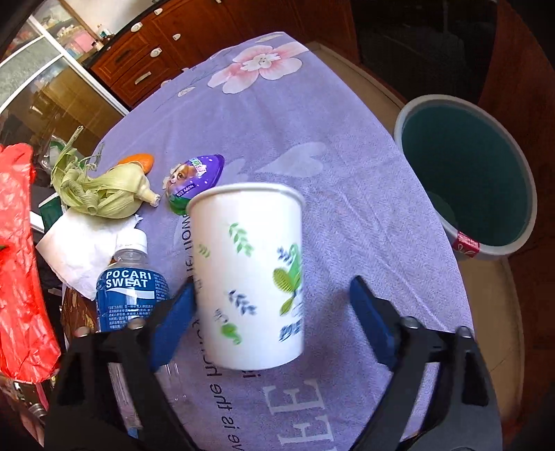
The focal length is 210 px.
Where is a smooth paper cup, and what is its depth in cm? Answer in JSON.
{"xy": [248, 273], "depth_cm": 8.8}
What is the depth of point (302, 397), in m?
0.103
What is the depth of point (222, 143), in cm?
20.5
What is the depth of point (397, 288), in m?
0.111
